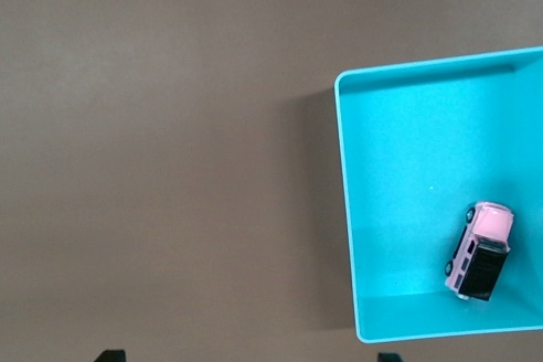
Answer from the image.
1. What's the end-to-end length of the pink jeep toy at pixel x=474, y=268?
12.1 cm
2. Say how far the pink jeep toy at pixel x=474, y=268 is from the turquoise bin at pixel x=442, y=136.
16.4 cm
